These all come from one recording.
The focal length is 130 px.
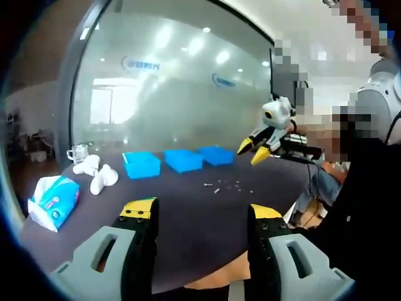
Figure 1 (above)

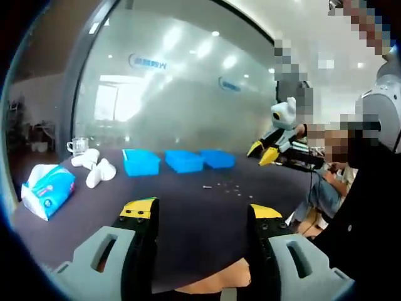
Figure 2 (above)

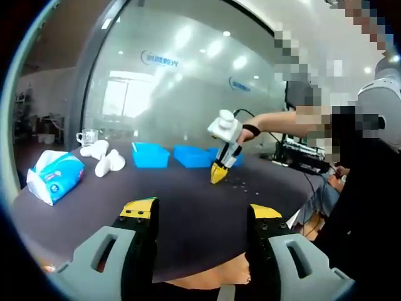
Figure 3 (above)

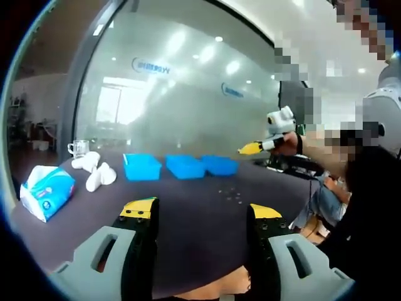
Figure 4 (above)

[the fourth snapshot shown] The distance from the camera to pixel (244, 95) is 105 cm.
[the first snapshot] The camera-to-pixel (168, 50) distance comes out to 66 cm.
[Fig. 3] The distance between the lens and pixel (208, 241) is 16 cm.
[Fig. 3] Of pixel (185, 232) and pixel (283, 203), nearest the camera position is pixel (185, 232).
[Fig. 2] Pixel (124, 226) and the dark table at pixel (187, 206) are 22 cm apart.
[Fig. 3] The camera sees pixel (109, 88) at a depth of 54 cm.
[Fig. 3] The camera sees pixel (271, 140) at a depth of 131 cm.
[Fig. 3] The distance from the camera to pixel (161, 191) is 29 cm.
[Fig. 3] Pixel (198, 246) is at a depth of 15 cm.
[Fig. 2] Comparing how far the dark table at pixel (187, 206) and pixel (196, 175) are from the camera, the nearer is the dark table at pixel (187, 206).
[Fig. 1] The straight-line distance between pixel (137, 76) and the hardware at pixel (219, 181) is 69 cm.
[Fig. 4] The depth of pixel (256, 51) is 106 cm.
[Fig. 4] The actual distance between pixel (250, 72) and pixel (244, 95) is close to 28 cm.
